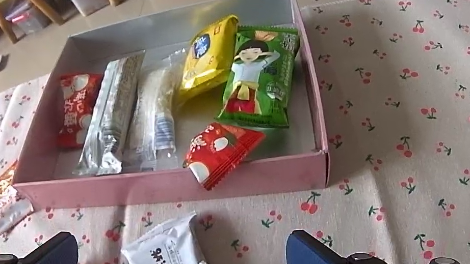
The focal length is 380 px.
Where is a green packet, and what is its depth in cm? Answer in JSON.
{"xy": [259, 85], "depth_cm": 27.2}
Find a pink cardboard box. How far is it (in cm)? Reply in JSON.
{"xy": [290, 160], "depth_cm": 23.3}
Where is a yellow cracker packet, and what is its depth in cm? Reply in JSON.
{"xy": [208, 61], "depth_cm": 31.9}
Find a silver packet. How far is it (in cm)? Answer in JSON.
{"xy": [100, 158], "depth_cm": 31.5}
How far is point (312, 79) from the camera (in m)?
0.268
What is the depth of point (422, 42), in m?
0.296
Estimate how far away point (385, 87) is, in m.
0.287
